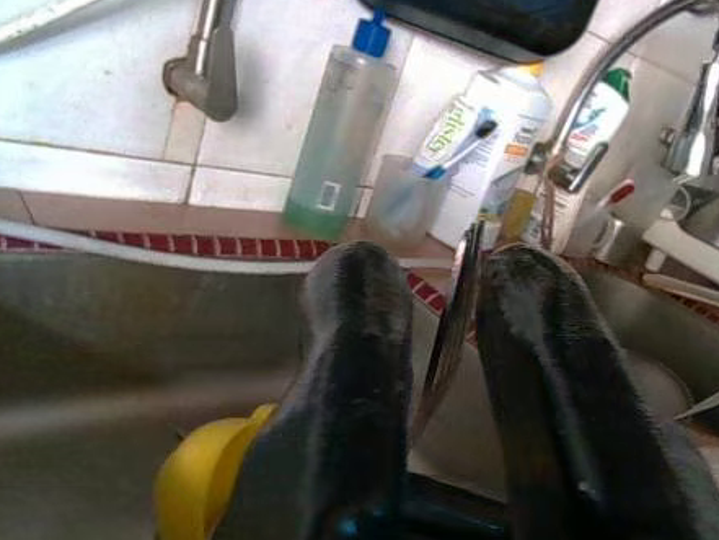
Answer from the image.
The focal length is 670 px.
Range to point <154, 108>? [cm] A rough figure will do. About 53 cm.
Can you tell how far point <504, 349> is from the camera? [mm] About 83 mm.
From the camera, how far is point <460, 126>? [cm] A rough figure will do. About 65 cm.
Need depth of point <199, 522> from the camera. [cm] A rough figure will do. About 41 cm.
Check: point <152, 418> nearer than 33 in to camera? Yes.
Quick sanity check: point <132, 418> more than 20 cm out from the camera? Yes.
